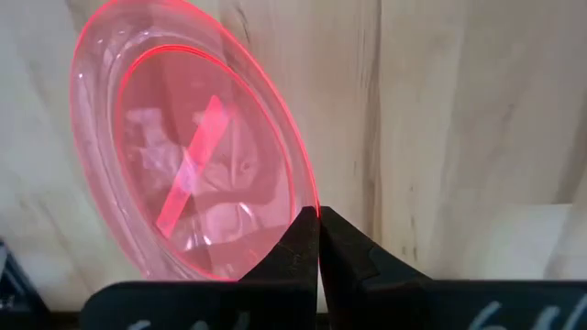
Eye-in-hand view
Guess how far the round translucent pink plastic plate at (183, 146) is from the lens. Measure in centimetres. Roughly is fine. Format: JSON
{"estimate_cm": 20}
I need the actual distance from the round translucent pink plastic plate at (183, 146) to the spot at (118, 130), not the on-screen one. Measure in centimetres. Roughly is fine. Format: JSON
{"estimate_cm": 5}
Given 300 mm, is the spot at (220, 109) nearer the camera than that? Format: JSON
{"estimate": true}
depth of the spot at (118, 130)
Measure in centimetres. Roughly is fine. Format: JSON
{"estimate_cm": 20}
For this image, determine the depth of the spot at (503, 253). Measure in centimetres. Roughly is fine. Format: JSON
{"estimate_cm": 23}
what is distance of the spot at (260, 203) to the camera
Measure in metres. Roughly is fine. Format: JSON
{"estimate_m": 0.21}
